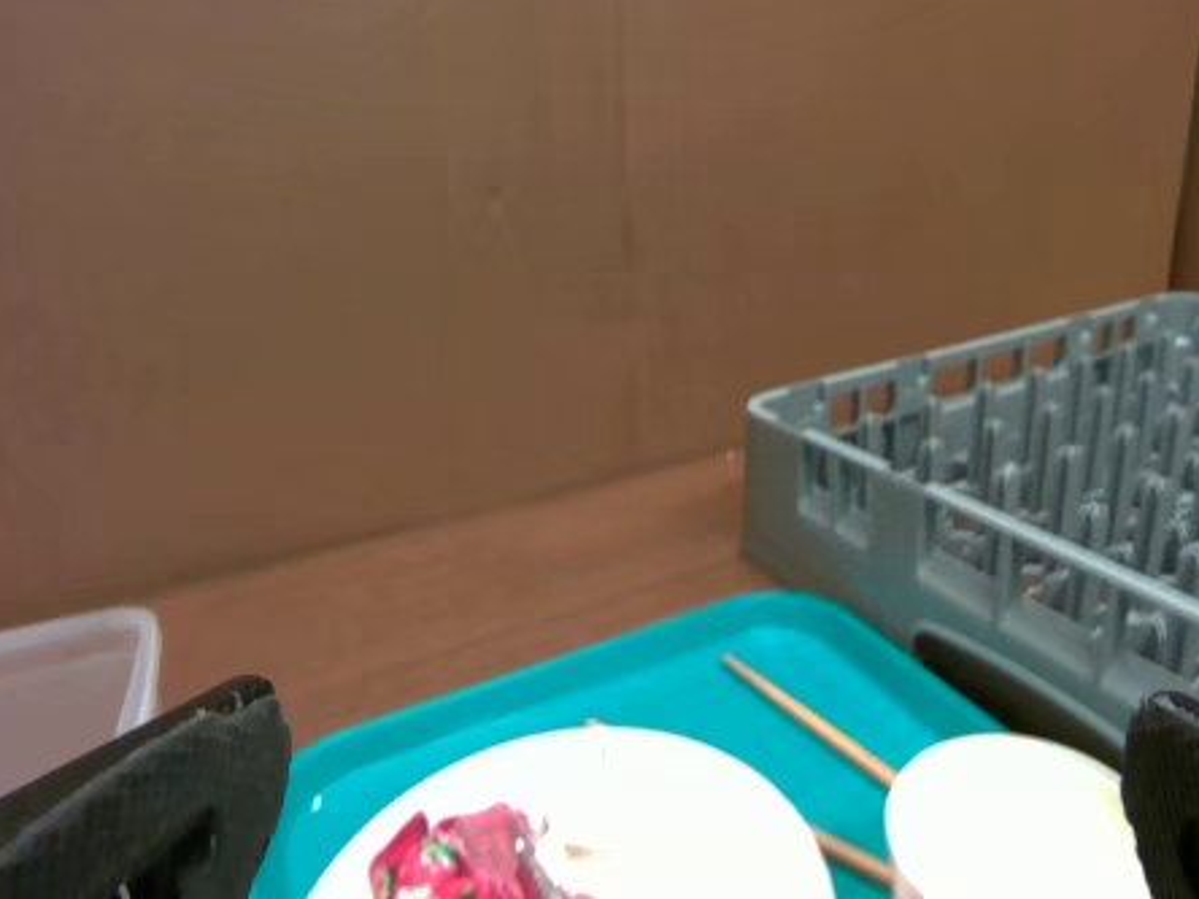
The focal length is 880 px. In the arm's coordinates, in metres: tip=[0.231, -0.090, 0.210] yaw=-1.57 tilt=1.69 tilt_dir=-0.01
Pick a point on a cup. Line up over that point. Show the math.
Cup: pixel (1016, 819)
Spot straight below the gripper: below the picture
Gap right in the picture ~ 0.092 m
Gap up in the picture ~ 0.133 m
Picture right, in the arm's axes = (cos(yaw), sin(yaw)) = (cos(-1.57), sin(-1.57)) = (0.001, -1.000)
Picture up, in the arm's axes = (-sin(yaw), cos(yaw)) = (1.000, 0.001)
Move = gap right * picture right + gap up * picture up = 0.092 * (0.001, -1.000) + 0.133 * (1.000, 0.001) = (0.133, -0.092) m
Goal = tip + move = (0.231, -0.090) + (0.133, -0.092) = (0.364, -0.182) m
Distance to move = sqrt(0.133**2 + (-0.092)**2) = 0.162 m
Lined up to begin with (within 0.02 m)? 0.162 >= 0.02, so no
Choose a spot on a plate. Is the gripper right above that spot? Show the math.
Plate: pixel (627, 805)
Spot straight below the gripper: below the picture
Gap right in the picture ~ -0.039 m
Gap up in the picture ~ 0.212 m
Picture right, in the arm's axes = (cos(yaw), sin(yaw)) = (cos(-1.57), sin(-1.57)) = (0.001, -1.000)
Picture up, in the arm's axes = (-sin(yaw), cos(yaw)) = (1.000, 0.001)
Move = gap right * picture right + gap up * picture up = -0.039 * (0.001, -1.000) + 0.212 * (1.000, 0.001) = (0.212, 0.039) m
Goal = tip + move = (0.231, -0.090) + (0.212, 0.039) = (0.443, -0.051) m
Distance to move = sqrt(0.212**2 + 0.039**2) = 0.216 m
Lined up (within 0.02 m)? 0.216 >= 0.02, so no
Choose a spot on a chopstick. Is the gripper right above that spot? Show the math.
Chopstick: pixel (806, 719)
Spot straight below the gripper: below the picture
Gap right in the picture ~ 0.041 m
Gap up in the picture ~ 0.265 m
Picture right, in the arm's axes = (cos(yaw), sin(yaw)) = (cos(-1.57), sin(-1.57)) = (0.001, -1.000)
Picture up, in the arm's axes = (-sin(yaw), cos(yaw)) = (1.000, 0.001)
Move = gap right * picture right + gap up * picture up = 0.041 * (0.001, -1.000) + 0.265 * (1.000, 0.001) = (0.265, -0.041) m
Goal = tip + move = (0.231, -0.090) + (0.265, -0.041) = (0.496, -0.131) m
Distance to move = sqrt(0.265**2 + (-0.041)**2) = 0.268 m
Lined up (within 0.02 m)? 0.268 >= 0.02, so no
